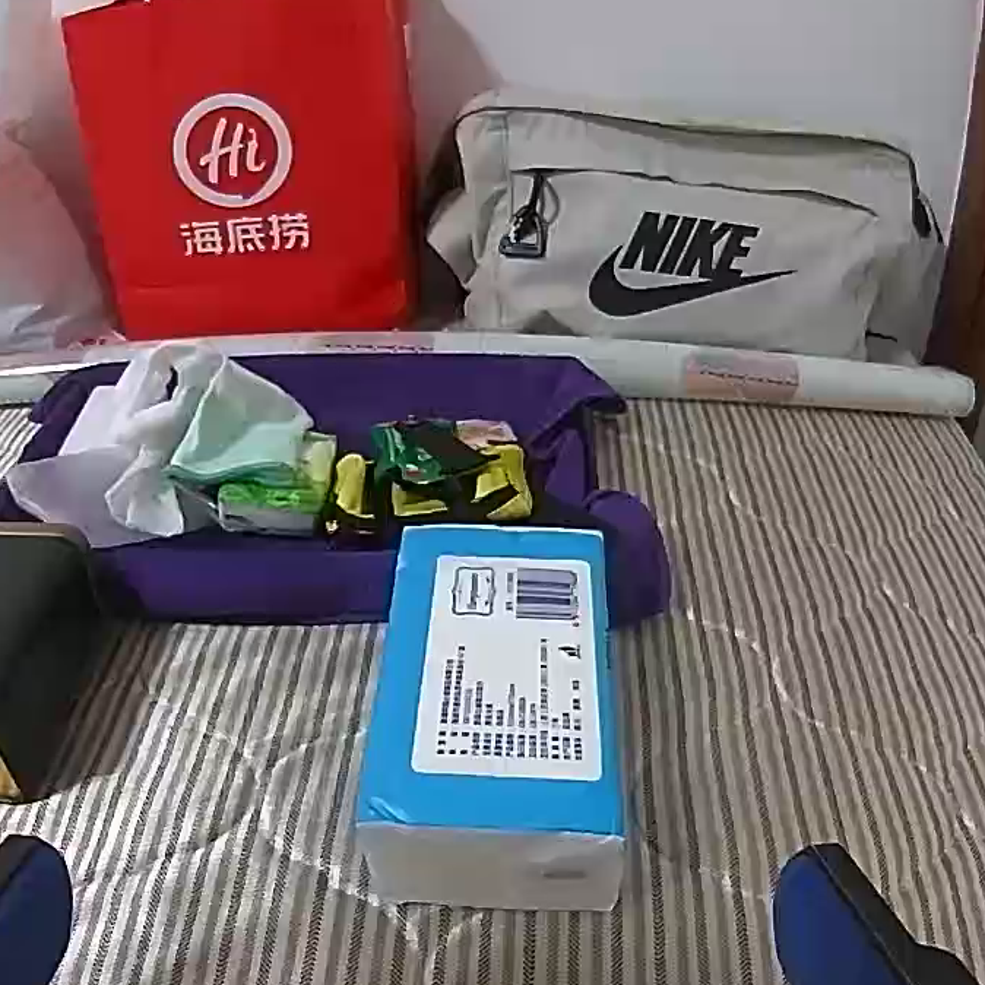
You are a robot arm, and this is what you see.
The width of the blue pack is 0.09 m.
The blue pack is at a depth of 0.32 m.
